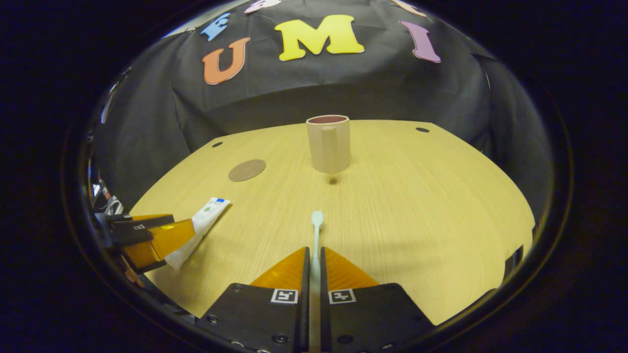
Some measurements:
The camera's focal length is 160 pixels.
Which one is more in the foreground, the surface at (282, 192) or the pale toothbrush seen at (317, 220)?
The pale toothbrush seen at (317, 220)
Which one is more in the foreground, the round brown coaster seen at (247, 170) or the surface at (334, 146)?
The surface at (334, 146)
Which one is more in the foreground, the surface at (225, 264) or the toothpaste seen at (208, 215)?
The surface at (225, 264)
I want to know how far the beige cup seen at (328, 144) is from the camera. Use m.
Approximately 0.231 m
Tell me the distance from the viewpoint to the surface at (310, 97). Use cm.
Approximately 54.5 cm
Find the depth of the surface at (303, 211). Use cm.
Approximately 21.9 cm
